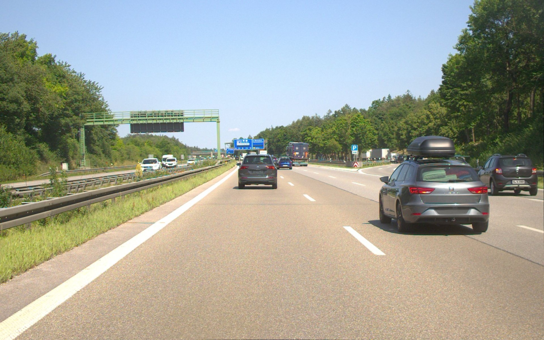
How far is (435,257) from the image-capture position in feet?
46.9

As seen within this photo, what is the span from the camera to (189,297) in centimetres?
1031

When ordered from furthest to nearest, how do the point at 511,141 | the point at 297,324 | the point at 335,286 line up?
the point at 511,141 > the point at 335,286 > the point at 297,324

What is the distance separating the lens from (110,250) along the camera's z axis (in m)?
15.0

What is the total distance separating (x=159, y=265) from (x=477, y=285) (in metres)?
4.40

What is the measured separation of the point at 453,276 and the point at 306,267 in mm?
1989

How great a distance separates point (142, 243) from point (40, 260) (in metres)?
3.46

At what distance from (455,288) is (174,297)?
3.22 metres

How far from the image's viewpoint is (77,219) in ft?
62.3

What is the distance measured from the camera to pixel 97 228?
17.3 metres

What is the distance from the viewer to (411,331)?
8.33 m

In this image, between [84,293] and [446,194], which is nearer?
[84,293]

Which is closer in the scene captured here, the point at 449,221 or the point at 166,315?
the point at 166,315

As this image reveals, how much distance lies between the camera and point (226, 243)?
16329 millimetres

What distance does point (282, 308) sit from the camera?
9509 millimetres

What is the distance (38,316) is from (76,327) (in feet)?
2.31

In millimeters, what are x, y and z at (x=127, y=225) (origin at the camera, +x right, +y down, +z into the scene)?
(-2937, 1211, 20038)

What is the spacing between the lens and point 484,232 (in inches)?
737

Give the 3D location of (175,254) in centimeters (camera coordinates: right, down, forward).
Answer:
(-142, 130, 1460)

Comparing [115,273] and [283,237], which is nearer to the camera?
[115,273]

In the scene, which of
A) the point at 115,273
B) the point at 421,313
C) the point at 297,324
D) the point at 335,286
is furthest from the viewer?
the point at 115,273

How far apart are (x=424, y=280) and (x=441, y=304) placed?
1958mm

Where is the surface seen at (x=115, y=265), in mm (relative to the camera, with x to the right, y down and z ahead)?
(-2083, 1326, 13044)
